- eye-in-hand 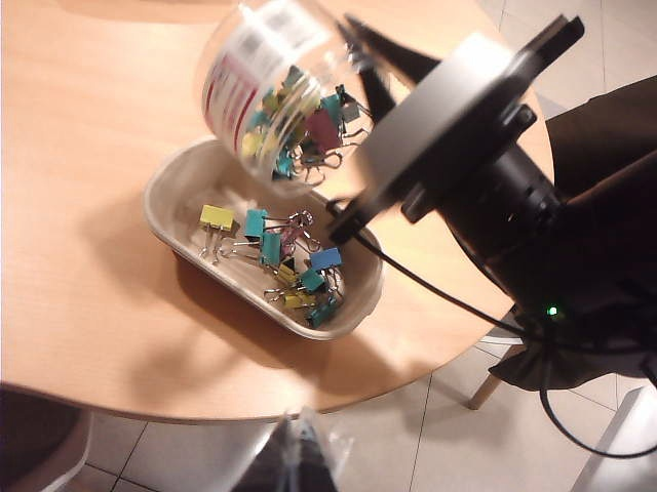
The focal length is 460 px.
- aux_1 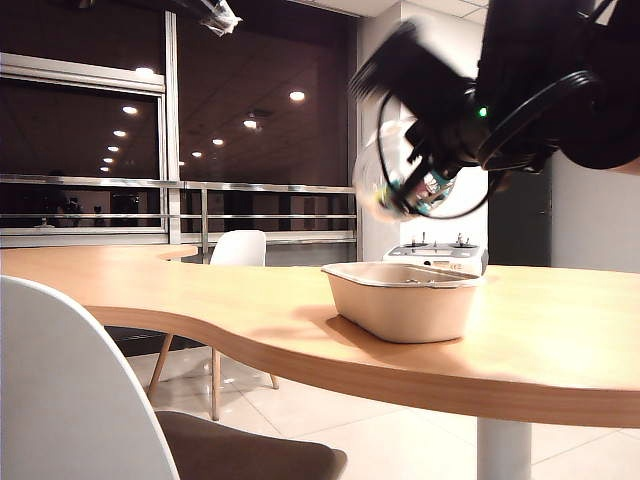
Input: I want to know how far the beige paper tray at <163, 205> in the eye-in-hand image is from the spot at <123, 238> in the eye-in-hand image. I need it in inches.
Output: 1.7 inches
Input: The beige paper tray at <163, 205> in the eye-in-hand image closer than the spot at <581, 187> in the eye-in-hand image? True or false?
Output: true
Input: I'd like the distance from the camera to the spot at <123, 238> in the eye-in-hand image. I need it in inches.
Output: I'd say 14.3 inches.
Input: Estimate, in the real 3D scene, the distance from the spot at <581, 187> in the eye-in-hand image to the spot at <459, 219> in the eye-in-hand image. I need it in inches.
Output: It comes to 25.2 inches.
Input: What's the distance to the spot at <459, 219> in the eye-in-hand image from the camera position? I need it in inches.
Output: The spot at <459, 219> in the eye-in-hand image sits about 10.1 inches away.
